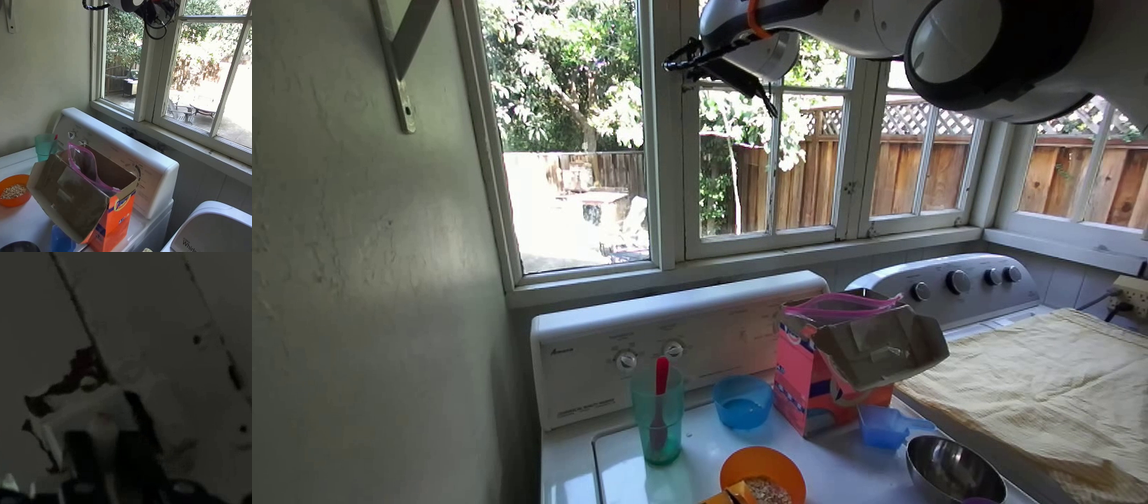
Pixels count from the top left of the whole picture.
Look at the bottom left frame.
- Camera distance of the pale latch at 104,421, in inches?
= 7.1
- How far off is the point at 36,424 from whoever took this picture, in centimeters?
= 18.6
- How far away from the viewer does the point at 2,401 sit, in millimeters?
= 183
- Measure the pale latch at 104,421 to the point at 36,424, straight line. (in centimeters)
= 2.5
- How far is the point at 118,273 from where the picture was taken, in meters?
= 0.204
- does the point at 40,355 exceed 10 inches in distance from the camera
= No
